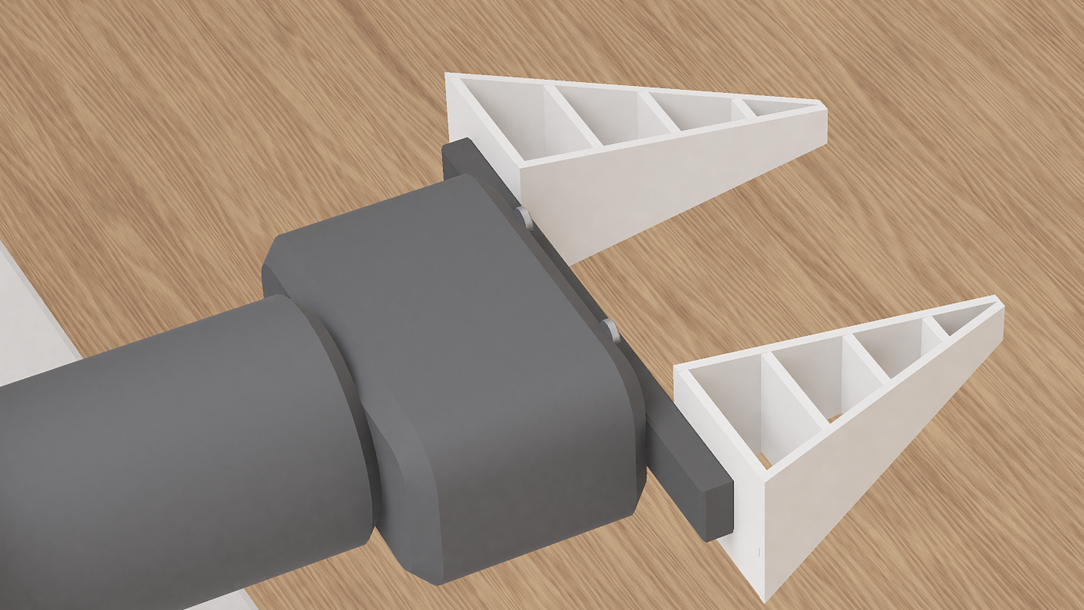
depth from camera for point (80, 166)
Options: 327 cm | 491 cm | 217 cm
217 cm
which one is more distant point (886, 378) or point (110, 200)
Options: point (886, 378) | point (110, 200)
point (110, 200)
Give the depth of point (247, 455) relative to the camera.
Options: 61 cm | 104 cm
61 cm
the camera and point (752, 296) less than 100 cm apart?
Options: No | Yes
No
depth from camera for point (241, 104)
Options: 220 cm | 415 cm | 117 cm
220 cm
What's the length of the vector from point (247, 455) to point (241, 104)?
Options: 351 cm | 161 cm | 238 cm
161 cm
